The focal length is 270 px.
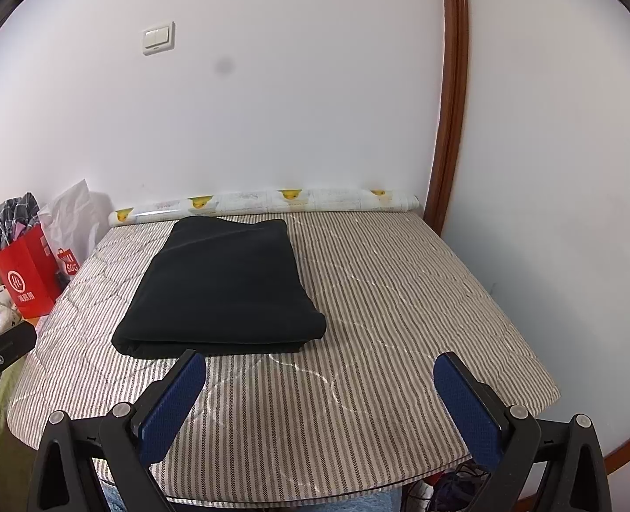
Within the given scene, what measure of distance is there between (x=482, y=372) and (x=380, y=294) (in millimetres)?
218

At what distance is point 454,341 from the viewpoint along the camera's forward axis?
0.36 meters

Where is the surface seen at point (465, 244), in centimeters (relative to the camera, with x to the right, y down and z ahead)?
(43.7, -4.0, 70.8)

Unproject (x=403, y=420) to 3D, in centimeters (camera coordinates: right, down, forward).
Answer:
(10.1, 18.5, 25.4)

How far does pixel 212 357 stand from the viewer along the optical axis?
1.098 feet

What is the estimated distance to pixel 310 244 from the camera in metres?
0.58

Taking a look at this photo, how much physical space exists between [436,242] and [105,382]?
725mm

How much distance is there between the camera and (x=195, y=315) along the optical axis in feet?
1.09

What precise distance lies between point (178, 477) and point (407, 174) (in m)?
0.85

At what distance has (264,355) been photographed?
34.1 cm

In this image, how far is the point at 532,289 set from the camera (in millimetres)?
458

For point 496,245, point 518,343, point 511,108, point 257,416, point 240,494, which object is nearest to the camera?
point 240,494

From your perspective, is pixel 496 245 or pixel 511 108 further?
pixel 496 245

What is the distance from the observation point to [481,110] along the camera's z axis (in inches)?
21.36

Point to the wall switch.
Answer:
[157,38]

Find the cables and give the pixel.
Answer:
(447,495)

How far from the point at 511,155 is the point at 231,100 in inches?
27.02

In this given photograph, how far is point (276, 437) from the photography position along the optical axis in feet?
0.78

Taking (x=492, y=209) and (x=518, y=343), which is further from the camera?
(x=492, y=209)
